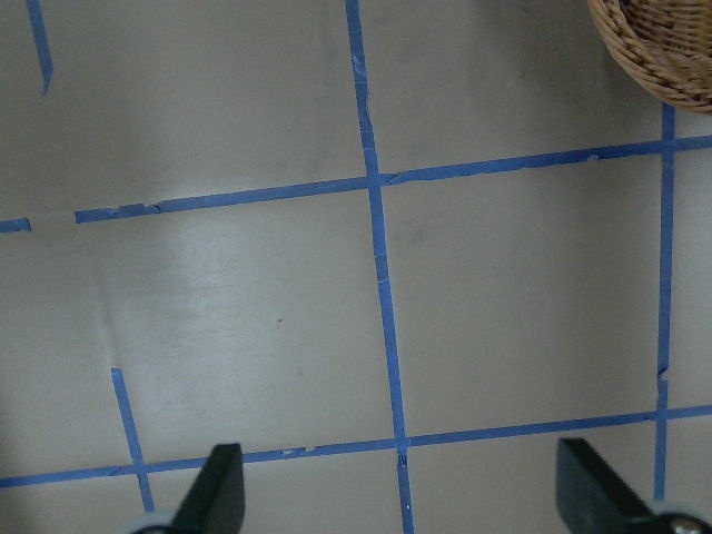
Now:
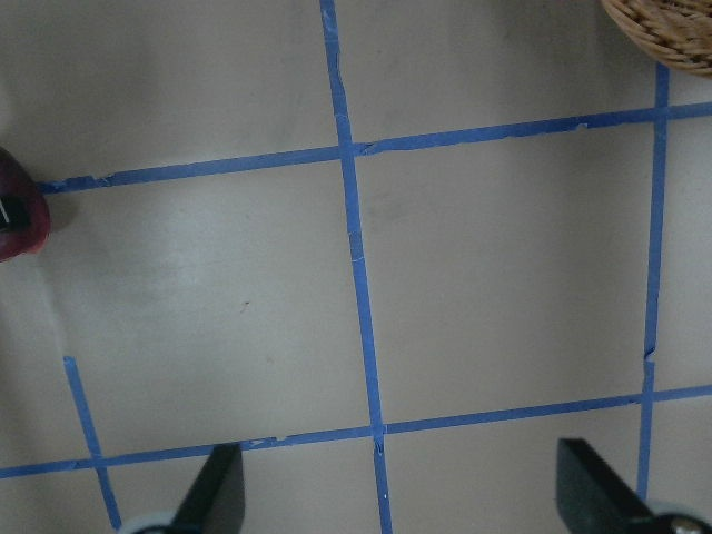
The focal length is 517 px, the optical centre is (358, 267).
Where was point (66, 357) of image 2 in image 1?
[113, 369]
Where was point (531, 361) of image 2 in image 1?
[547, 378]
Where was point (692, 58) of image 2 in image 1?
[693, 97]
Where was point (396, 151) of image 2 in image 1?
[419, 181]
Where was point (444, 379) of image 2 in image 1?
[464, 395]
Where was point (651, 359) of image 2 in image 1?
[664, 378]
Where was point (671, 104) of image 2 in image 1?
[677, 137]
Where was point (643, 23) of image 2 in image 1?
[646, 66]
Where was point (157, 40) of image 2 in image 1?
[205, 83]
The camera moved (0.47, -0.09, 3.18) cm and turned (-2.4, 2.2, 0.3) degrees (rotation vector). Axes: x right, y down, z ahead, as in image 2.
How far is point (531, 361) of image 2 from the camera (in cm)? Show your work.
In image 1: (547, 378)
Lens distortion: small
Corrected for the turn = (547, 378) rotated by (2.4, -2.2, -0.3) degrees = (524, 353)
Parallax in y = 353 - 361 = -8 px, too small to triangulate
Depth ≈ 43.8 cm
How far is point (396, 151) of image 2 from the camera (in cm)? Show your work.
In image 1: (419, 181)
Lens distortion: small
Corrected for the turn = (419, 181) rotated by (2.4, -2.2, -0.3) degrees = (399, 159)
Parallax in y = 159 - 151 = 8 px, too small to triangulate
Depth ≈ 38.5 cm
